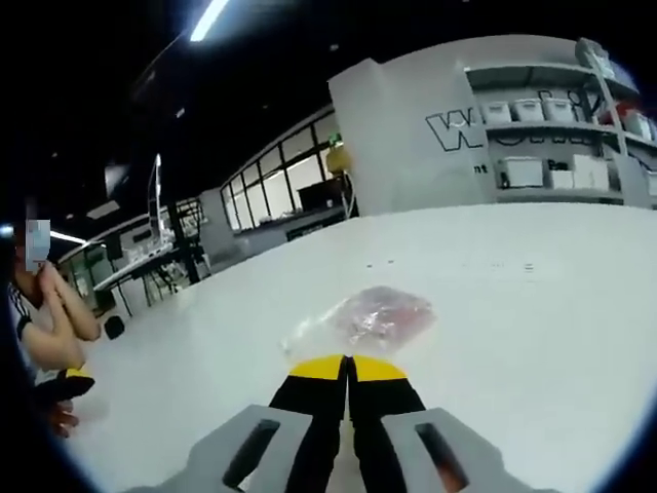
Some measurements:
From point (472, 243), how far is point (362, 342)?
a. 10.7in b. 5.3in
a
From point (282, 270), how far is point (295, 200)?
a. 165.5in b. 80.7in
a
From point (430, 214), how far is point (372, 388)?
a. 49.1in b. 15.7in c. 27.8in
c
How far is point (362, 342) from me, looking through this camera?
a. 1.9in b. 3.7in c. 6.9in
c
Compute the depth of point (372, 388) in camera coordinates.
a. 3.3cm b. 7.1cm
b
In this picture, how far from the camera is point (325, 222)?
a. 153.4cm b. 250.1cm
b
